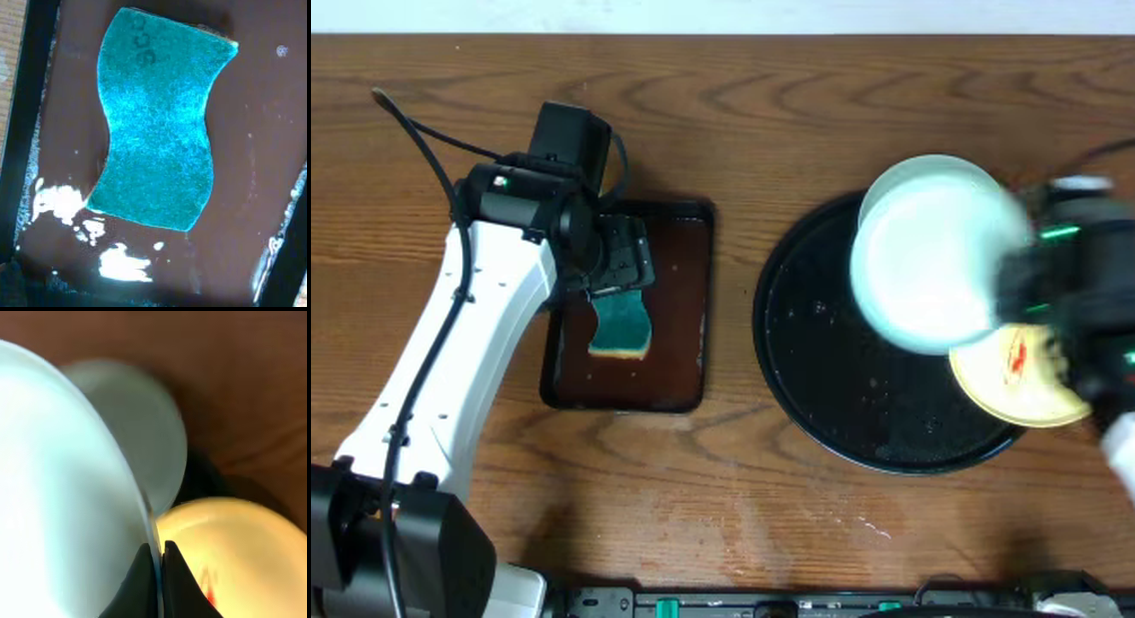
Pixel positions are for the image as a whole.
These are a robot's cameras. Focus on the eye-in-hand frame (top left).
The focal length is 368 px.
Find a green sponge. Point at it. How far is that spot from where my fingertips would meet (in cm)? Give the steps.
Where the fingertips would meet: pixel (169, 283), depth ≈ 9.5 cm
Green sponge: pixel (153, 120), depth ≈ 20.3 cm
Forward = object depth - fingertip depth = 20.3 - 9.5 = 10.8 cm
Right of the fingertips ≈ -1.0 cm
Down from the fingertips ≈ -5.2 cm
Distance = √(forward² + right² + down²) = √(10.8² + (-1.0)² + (-5.2)²) = 12.0 cm
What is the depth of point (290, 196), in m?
0.249
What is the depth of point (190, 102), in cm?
20.3
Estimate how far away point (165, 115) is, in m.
0.203
